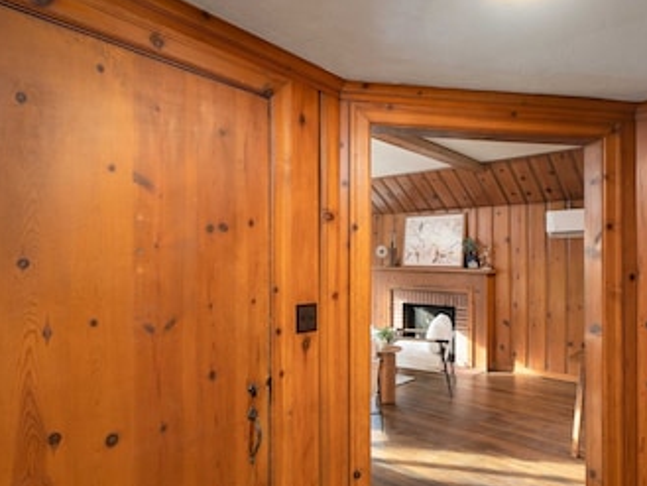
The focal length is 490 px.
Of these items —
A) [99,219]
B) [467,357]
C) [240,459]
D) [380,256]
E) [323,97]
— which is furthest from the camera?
[380,256]

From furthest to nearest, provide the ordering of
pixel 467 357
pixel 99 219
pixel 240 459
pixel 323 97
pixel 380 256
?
pixel 380 256 → pixel 467 357 → pixel 323 97 → pixel 240 459 → pixel 99 219

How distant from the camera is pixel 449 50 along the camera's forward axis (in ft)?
5.70

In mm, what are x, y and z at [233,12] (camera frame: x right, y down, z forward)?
(-255, -685, 1601)

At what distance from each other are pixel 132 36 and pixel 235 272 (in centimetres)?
73

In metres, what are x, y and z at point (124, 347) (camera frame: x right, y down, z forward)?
(-0.54, 0.30, 1.41)

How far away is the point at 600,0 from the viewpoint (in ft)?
4.47

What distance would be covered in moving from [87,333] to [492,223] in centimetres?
592

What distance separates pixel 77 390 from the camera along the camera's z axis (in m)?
1.32

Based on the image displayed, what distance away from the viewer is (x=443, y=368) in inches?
223

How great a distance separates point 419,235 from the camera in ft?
23.8

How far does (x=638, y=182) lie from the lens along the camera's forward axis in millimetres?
2130

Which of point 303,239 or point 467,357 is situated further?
point 467,357

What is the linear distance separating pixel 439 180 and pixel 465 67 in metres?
4.62

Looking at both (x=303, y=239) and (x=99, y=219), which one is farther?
(x=303, y=239)

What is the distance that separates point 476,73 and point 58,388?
1757 mm

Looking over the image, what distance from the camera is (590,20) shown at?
1.47 m

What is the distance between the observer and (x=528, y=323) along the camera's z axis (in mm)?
5958

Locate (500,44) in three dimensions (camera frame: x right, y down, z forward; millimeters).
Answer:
(614, -669, 1667)

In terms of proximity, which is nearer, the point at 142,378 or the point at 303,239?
the point at 142,378

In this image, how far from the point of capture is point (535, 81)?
1.98 m

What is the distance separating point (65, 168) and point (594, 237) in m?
2.11

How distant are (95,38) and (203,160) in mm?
405
